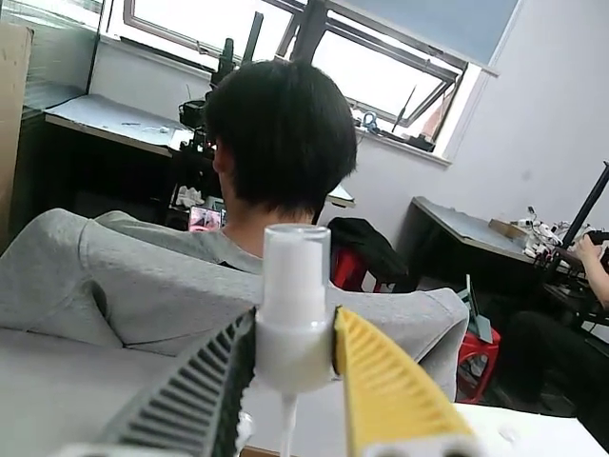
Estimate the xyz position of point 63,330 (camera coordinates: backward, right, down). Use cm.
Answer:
(-47.3, -26.6, 11.1)

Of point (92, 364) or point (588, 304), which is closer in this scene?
point (92, 364)

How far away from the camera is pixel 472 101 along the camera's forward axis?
237.6 cm

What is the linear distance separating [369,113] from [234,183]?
1980 millimetres

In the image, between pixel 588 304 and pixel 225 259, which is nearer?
pixel 225 259

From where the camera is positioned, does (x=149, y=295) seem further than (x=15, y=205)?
No

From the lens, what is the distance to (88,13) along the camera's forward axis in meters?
1.655

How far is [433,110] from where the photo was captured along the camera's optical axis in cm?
240.8

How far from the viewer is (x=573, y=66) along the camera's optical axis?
237.2 cm

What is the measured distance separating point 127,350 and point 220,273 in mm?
219

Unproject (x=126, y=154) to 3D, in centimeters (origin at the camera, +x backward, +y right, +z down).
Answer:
(-166.6, -69.6, -28.8)

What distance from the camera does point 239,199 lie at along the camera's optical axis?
52.0 cm

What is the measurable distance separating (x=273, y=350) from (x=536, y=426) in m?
0.683

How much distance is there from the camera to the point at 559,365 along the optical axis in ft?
5.152

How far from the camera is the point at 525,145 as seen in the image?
251.1 centimetres

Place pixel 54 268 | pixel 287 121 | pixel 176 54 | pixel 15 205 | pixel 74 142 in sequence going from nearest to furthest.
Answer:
pixel 54 268 → pixel 287 121 → pixel 15 205 → pixel 74 142 → pixel 176 54

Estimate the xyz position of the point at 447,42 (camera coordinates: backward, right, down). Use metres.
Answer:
(-2.146, 0.704, -0.930)

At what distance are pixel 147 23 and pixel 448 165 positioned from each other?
1733 mm

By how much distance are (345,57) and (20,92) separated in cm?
158.9

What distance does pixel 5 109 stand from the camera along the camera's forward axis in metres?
1.028

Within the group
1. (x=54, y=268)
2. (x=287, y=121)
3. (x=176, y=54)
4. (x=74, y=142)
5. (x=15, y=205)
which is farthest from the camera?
(x=176, y=54)

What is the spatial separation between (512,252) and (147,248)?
6.201 feet

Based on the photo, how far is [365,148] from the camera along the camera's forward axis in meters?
2.405
